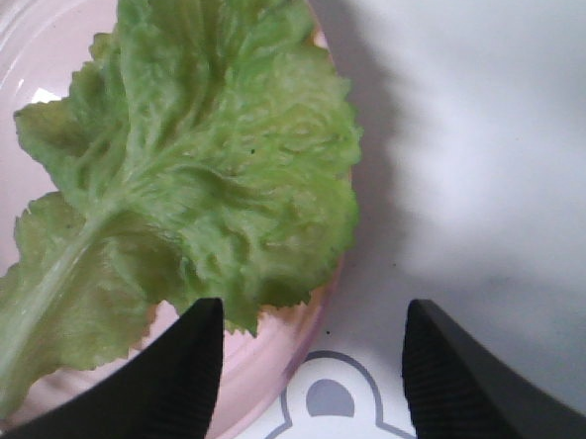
**Question:** Lining up with the lettuce leaf — what's the left/right and up/down move for the gripper?
**Answer:** left 0.035 m and up 0.037 m

**Question:** How deep is the lettuce leaf relative to the fingertips, in the gripper's pointing direction?
**Answer:** 0.045 m

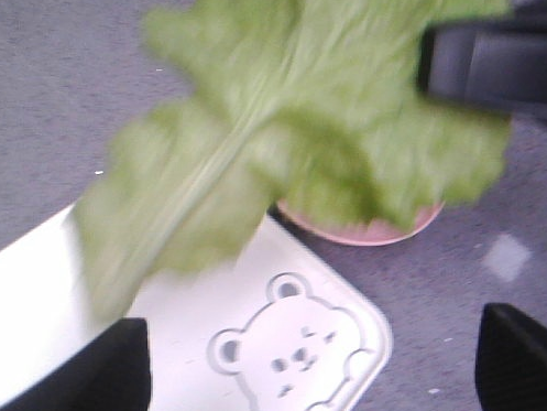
**Question:** Lining up with the lettuce leaf — what's the left/right and up/down move for the gripper?
**Answer:** left 0.001 m and up 0.035 m

**Question:** How deep is the lettuce leaf relative to the fingertips, in the gripper's pointing direction?
**Answer:** 0.081 m

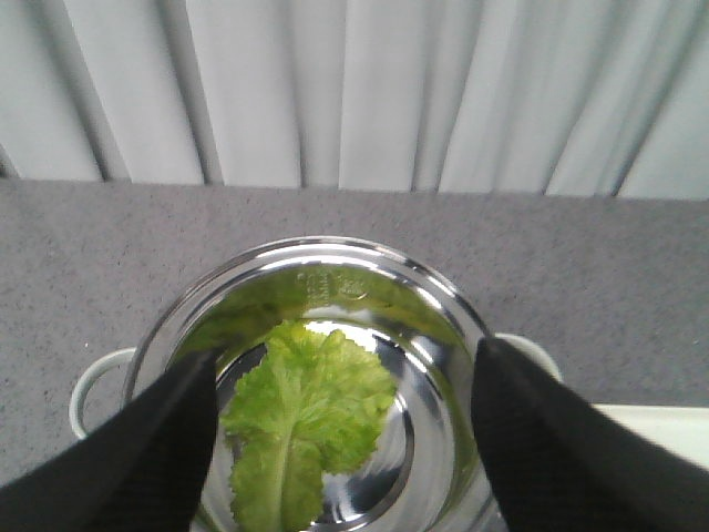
**Question:** Lining up with the lettuce leaf — what's the left/right and up/down move for the gripper?
**Answer:** left 0.022 m and down 0.185 m

**Question:** How deep is the lettuce leaf relative to the fingertips, in the gripper's pointing direction?
**Answer:** 0.215 m

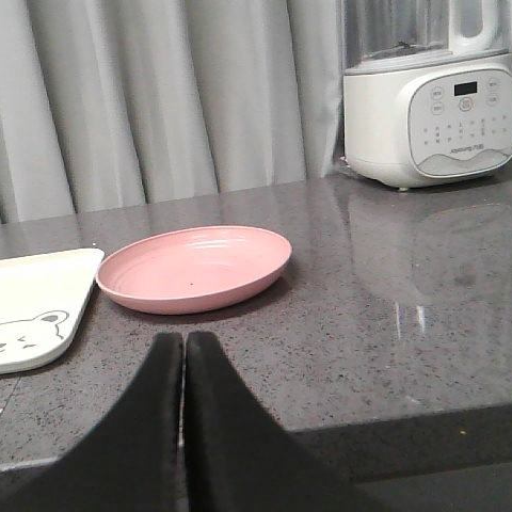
**Question:** How deep is the pink plate relative to the fingertips, in the gripper's pointing direction?
**Answer:** 0.415 m

